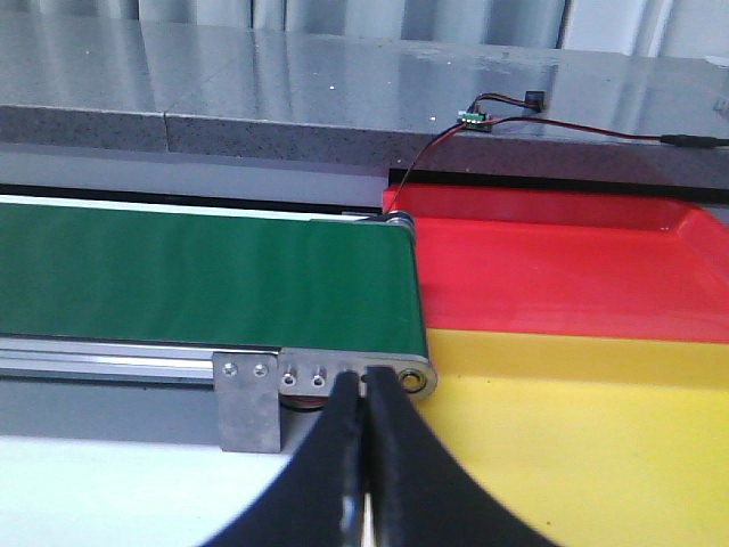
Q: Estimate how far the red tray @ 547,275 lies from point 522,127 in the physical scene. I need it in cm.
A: Around 16cm, point to point.
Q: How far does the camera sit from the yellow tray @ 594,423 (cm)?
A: Maybe 34cm.
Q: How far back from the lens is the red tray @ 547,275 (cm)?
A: 50cm, roughly.
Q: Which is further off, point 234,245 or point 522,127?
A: Point 522,127 is further away.
